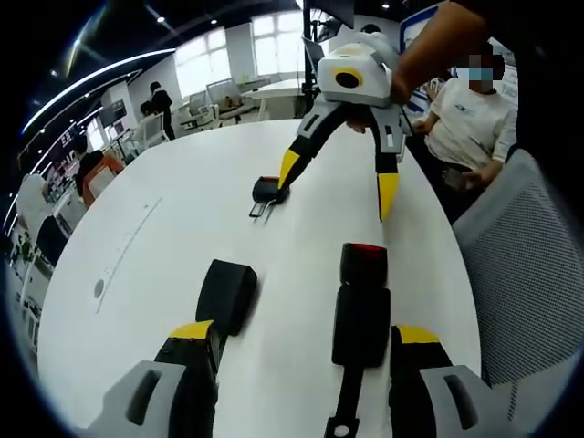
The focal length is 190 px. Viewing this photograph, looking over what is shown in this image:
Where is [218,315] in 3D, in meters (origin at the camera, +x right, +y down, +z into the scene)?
(-0.081, 0.076, 0.166)

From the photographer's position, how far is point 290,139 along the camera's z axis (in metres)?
0.484

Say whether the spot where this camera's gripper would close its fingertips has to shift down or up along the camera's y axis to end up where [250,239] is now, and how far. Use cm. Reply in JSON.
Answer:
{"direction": "up", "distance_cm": 5.5}

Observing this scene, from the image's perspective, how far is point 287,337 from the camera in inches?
6.79

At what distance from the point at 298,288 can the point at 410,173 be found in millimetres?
333

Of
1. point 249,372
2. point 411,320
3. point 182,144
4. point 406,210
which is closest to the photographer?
point 249,372

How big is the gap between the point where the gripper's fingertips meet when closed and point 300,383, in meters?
0.080

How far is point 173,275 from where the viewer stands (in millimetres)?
222

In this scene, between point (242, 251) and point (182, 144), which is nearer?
point (242, 251)

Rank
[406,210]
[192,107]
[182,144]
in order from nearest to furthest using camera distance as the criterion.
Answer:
[406,210]
[182,144]
[192,107]

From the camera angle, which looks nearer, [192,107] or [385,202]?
[385,202]

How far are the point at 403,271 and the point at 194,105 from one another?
431.4cm

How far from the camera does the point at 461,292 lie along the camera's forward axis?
0.590 feet

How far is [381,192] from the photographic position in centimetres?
18.7

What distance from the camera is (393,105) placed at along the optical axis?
0.166m

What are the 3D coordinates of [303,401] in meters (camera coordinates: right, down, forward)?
(0.002, 0.148, 0.128)

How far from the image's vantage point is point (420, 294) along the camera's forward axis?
0.620 ft

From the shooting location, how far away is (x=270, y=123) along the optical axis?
61.0cm

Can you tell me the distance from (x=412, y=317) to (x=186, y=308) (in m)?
0.258

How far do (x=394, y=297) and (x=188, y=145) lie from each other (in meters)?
0.759

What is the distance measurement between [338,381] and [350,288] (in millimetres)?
92

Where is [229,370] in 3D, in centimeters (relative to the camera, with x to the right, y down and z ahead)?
(-7.1, 13.0, 14.9)

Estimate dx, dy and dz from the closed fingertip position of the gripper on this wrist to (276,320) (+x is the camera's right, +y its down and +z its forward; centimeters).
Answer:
(-2.9, 2.7, 6.9)

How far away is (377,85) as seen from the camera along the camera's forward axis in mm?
134

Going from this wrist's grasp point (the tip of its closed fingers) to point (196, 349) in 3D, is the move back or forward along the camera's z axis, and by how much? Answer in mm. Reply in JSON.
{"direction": "back", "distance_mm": 43}

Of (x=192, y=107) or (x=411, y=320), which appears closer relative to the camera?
(x=411, y=320)

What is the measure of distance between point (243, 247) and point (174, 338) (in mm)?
176
